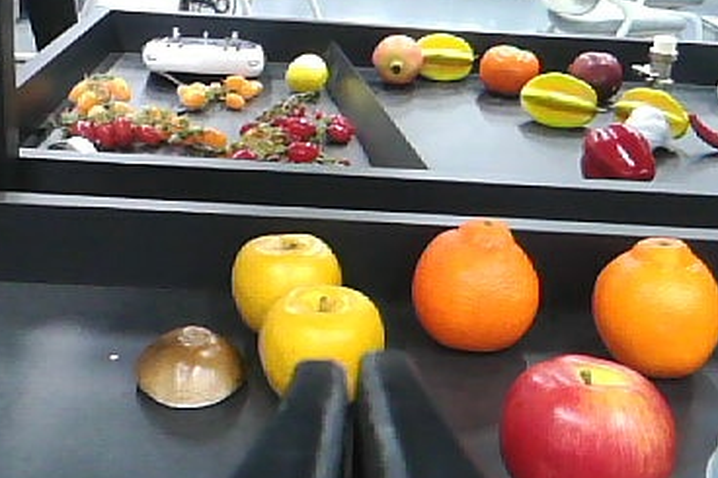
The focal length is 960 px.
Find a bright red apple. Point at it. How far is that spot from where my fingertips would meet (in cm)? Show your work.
Where the fingertips would meet: at (357, 418), depth ≈ 12.0 cm
Bright red apple: at (590, 439), depth ≈ 50.2 cm
Forward = object depth - fingertip depth = 50.2 - 12.0 = 38.2 cm
Right of the fingertips ≈ 12.1 cm
Down from the fingertips ≈ 10.6 cm
Straight-line distance = √(forward² + right² + down²) = √(38.2² + 12.1² + 10.6²) = 41.4 cm
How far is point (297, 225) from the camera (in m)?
0.76
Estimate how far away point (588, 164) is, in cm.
106.1
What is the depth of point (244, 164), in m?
0.86
